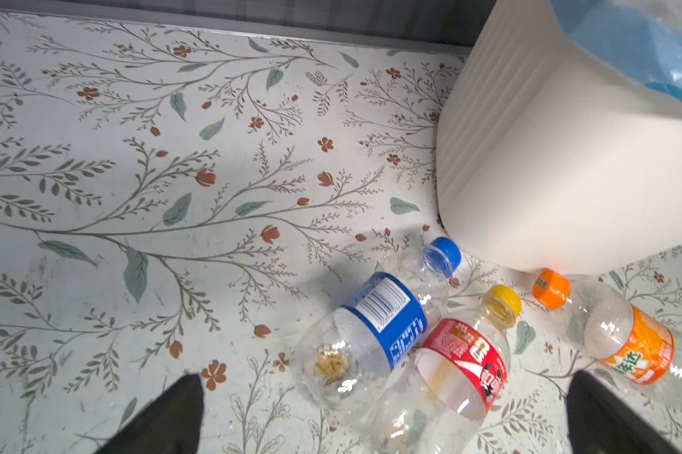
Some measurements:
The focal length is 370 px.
Measured from the fingertips, the blue label is 16 cm away.
The side offset from the fingertips to the orange-label bottle at (643, 357) works out to 22 cm to the right.
The distance from the camera to the orange-label bottle at (643, 357) is 31 cm.
